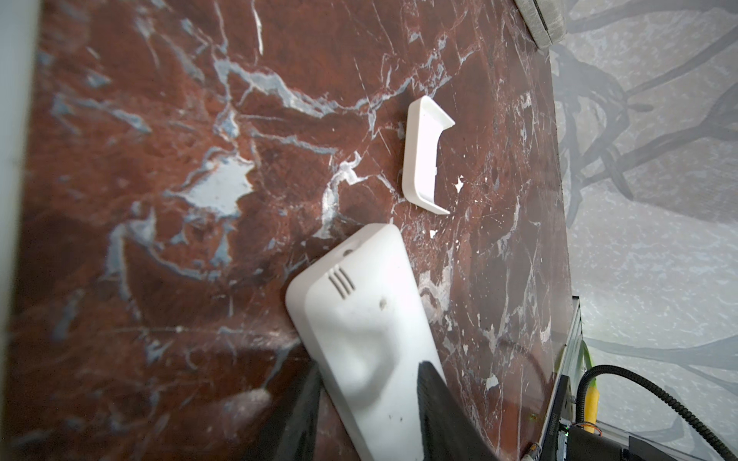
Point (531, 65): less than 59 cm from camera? Yes.
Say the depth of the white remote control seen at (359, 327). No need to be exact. 9 cm from the camera.
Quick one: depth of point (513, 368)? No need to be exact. Roughly 26 cm.
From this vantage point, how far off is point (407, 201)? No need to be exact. Around 14 cm.
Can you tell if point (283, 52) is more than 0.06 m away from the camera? Yes.
